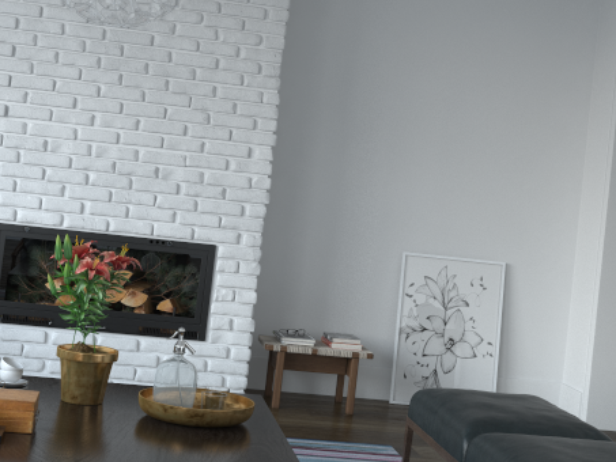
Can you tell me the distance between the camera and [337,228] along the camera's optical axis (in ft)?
23.5

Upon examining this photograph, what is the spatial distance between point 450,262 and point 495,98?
40.7 inches

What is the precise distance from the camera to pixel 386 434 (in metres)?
6.24

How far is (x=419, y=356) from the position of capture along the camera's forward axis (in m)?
7.19

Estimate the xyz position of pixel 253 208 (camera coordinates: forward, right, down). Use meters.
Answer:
(6.48, -0.29, -0.12)

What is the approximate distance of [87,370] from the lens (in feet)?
13.3

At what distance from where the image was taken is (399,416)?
6768 mm

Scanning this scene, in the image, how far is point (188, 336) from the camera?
21.4 feet

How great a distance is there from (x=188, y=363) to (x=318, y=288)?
124 inches

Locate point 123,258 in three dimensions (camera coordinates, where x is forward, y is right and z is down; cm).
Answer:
(411, -62, 9)

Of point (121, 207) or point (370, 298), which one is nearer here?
point (121, 207)

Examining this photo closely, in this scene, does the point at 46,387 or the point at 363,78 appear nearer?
the point at 46,387

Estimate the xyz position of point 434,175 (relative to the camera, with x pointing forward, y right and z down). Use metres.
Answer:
(7.23, 0.76, -0.33)

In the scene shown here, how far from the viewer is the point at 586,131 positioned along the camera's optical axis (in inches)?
290

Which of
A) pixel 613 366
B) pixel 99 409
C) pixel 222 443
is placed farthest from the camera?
pixel 613 366

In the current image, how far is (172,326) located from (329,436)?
41.8 inches

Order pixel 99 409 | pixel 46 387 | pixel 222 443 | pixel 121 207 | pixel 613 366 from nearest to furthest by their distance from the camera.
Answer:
pixel 222 443 < pixel 99 409 < pixel 46 387 < pixel 121 207 < pixel 613 366

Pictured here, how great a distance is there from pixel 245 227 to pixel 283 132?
85 cm

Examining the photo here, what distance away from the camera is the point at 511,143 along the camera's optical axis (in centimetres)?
729

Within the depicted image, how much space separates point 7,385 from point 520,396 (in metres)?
1.98

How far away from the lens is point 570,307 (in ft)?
24.3

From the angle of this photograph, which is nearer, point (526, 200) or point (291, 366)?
point (291, 366)

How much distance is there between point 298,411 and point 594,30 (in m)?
2.95
